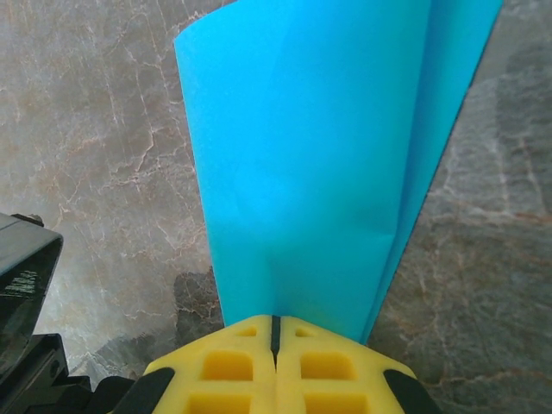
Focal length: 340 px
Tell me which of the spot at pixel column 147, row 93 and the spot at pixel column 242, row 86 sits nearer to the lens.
the spot at pixel column 242, row 86
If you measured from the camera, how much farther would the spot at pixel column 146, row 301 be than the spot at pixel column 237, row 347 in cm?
~7.2cm
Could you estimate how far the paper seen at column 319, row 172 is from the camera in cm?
~7.4cm
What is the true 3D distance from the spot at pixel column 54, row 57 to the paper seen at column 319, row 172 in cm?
~14.9cm
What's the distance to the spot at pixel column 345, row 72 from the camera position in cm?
~6.6cm
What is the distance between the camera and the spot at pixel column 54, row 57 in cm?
~15.2cm
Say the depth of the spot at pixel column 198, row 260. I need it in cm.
~11.4cm
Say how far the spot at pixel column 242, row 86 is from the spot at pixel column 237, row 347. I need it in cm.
~6.0cm
